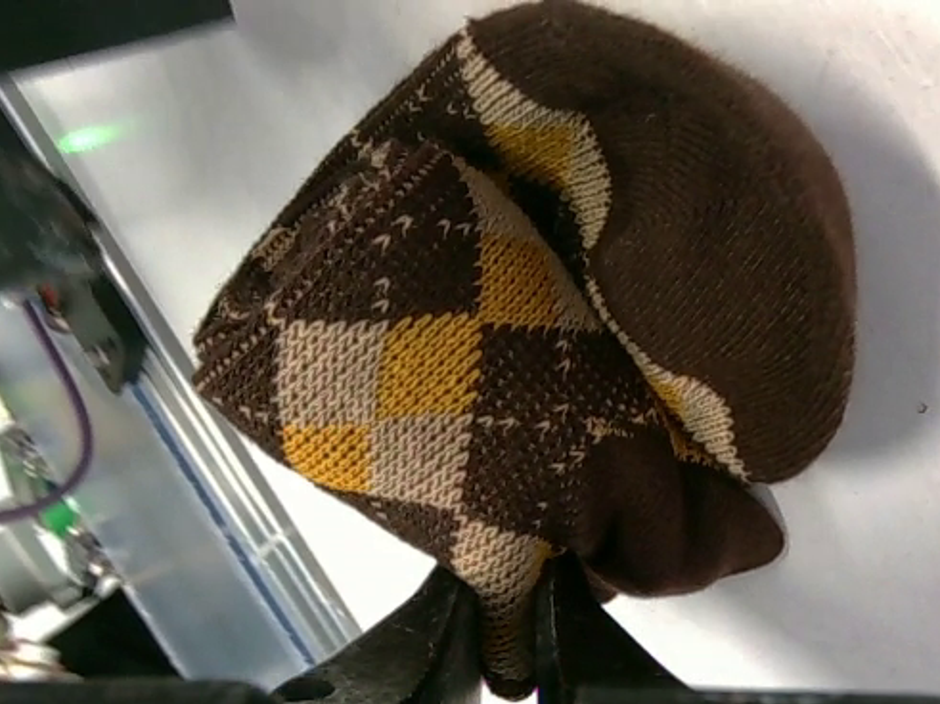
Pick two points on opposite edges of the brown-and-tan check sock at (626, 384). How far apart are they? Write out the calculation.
Physical size ≈ 9.3 cm
Edge pixels: (364, 119), (782, 542)
Apparent size = sqrt((782 - 364)^2 + (542 - 119)^2) = 595 px
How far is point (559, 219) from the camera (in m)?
0.104
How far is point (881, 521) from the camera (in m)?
0.115
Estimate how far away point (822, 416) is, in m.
0.094
